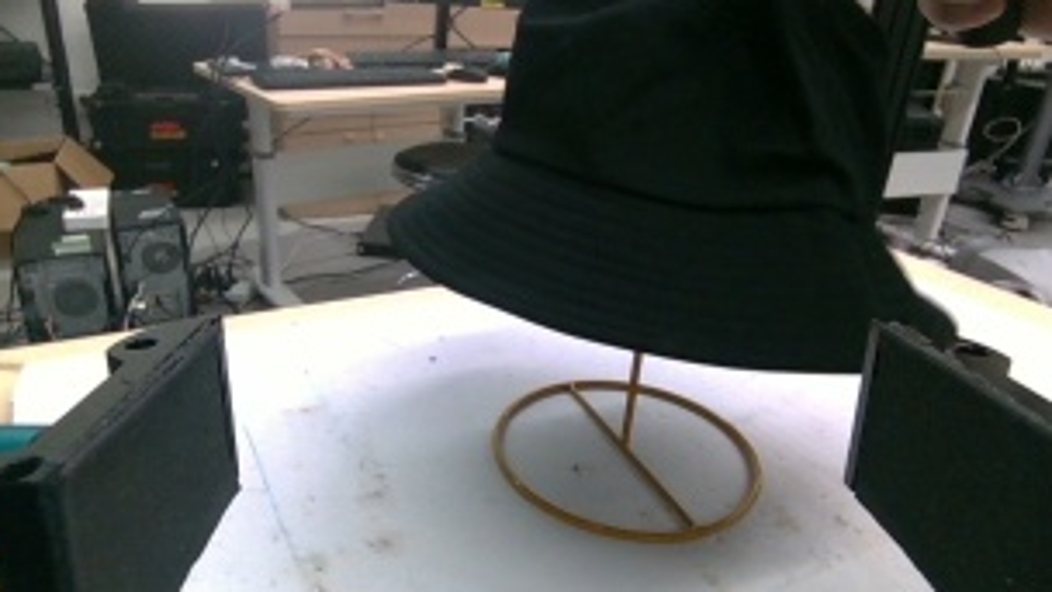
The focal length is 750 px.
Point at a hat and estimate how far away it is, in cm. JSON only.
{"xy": [676, 129], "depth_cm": 30.3}
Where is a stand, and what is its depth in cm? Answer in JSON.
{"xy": [628, 458], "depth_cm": 45.4}
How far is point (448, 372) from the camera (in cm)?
54.2
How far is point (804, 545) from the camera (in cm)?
39.2
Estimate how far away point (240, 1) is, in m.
1.73
